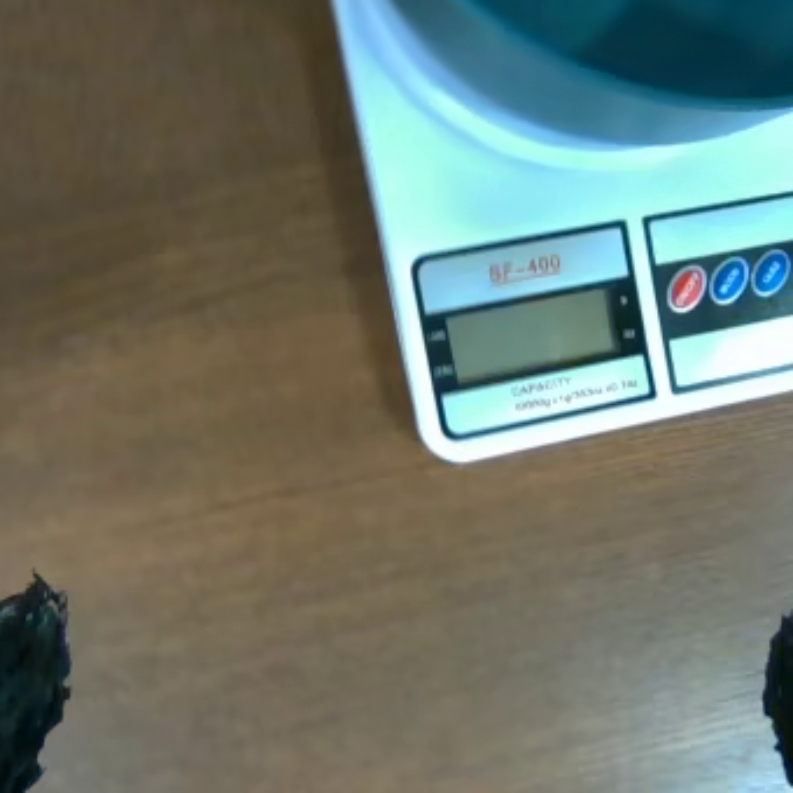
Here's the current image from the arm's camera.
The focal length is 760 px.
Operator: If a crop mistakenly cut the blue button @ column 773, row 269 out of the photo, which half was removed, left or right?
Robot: Right.
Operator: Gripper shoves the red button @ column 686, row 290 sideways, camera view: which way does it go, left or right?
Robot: Right.
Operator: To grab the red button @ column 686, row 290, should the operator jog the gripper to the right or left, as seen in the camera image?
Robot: Right.
